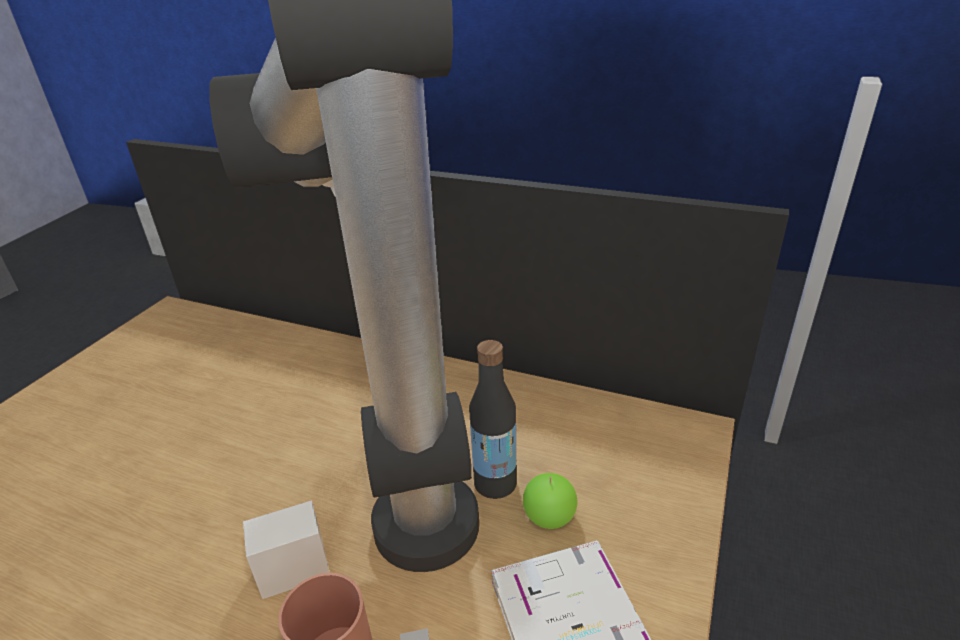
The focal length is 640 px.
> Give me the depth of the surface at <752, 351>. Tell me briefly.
About 944 mm.
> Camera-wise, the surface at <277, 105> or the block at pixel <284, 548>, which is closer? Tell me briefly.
It looks like the surface at <277, 105> is nearer.
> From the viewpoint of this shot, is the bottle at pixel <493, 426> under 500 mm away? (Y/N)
N
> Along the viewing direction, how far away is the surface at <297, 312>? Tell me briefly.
That's 1288 mm.
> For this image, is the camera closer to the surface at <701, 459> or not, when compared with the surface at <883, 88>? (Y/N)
Y
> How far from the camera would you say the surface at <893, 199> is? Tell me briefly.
Around 2677 mm.
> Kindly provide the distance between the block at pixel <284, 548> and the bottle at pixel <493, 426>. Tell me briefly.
It's about 279 mm.
